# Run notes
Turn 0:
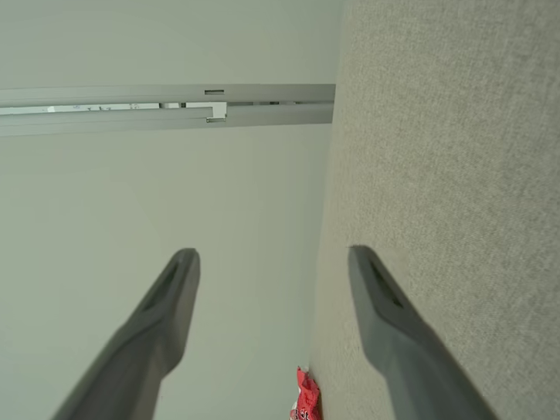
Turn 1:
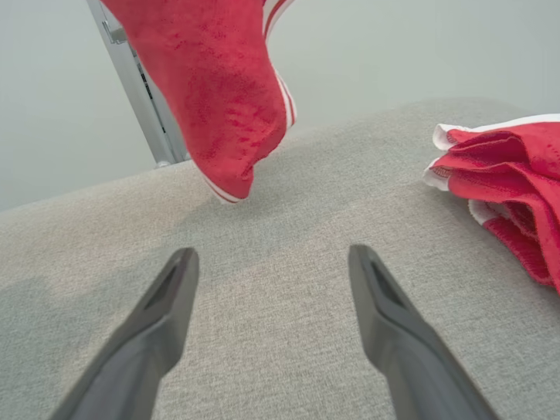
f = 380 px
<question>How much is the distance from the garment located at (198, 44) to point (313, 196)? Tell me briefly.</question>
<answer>Roughly 147 millimeters in a straight line.</answer>
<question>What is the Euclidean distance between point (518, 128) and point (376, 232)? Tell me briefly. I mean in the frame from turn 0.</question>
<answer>The distance is about 134 millimeters.</answer>
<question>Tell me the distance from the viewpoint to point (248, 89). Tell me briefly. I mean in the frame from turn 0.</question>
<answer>Looks like 710 millimeters.</answer>
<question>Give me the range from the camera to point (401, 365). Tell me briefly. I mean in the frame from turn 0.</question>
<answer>That's 74 millimeters.</answer>
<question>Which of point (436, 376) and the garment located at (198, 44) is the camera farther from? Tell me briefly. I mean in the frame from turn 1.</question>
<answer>The garment located at (198, 44) lies farther out.</answer>
